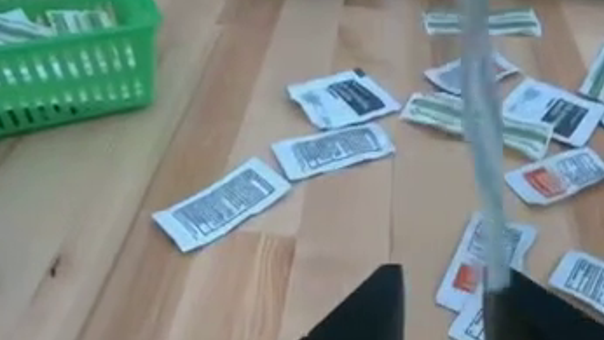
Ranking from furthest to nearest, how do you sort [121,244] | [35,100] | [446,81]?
[446,81]
[35,100]
[121,244]

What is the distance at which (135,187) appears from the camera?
0.303 meters

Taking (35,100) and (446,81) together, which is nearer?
(35,100)

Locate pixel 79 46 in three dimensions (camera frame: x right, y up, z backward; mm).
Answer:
(-110, 62, -308)

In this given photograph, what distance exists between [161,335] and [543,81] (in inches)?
11.20

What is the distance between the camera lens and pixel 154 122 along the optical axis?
0.342m

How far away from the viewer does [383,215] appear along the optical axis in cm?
28.1

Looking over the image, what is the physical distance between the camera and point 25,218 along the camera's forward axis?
290 mm

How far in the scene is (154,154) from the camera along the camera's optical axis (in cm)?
32.2

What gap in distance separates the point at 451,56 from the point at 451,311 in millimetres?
213

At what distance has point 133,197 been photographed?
0.297 meters

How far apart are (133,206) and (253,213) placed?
5.9cm

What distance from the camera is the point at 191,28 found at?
0.423 meters

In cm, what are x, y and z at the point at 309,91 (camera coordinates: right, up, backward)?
(0.6, 4.9, -35.9)

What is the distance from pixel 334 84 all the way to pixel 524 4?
0.201 meters

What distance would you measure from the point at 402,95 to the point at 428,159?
0.207ft

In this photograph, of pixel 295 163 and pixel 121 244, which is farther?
pixel 295 163

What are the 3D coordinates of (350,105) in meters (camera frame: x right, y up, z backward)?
(0.030, 0.039, -0.347)

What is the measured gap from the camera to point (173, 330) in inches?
9.41

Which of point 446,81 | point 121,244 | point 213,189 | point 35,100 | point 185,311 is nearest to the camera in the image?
point 185,311

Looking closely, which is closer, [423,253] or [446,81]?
[423,253]

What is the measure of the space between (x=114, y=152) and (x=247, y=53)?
12.0 cm

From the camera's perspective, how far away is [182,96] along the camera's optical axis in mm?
361
